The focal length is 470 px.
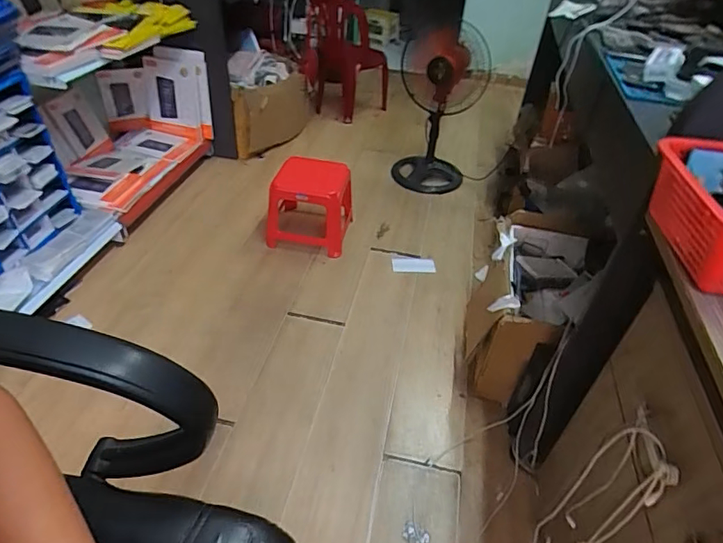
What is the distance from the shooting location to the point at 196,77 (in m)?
1.95

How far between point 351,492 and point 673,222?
0.87m

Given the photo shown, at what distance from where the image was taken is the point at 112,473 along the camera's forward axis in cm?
58.0

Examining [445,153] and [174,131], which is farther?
[445,153]

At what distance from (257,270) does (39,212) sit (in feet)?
2.20

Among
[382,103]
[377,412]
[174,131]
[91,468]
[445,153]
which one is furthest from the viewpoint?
[382,103]

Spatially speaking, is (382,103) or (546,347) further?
(382,103)

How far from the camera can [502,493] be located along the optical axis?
3.474 feet

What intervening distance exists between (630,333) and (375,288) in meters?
0.89

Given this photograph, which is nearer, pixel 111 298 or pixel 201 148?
pixel 111 298

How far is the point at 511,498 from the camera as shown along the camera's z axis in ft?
3.45

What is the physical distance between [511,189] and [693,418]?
1606 millimetres

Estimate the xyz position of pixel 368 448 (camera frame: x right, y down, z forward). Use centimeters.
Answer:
(1.8, 43.4, 115.2)

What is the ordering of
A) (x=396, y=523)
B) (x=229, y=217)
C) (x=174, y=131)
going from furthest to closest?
1. (x=174, y=131)
2. (x=229, y=217)
3. (x=396, y=523)

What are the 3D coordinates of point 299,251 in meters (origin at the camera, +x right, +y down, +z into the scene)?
(-0.217, -0.070, 1.652)

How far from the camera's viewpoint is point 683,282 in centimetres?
53.8

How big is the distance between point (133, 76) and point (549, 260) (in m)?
1.82

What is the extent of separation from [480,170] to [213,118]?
1.18 meters

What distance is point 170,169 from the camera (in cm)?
184.5

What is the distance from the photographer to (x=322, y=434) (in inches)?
46.47

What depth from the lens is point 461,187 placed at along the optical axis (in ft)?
6.58

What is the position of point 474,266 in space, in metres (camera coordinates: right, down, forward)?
(0.399, -0.016, 1.660)

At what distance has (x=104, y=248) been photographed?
1.59m
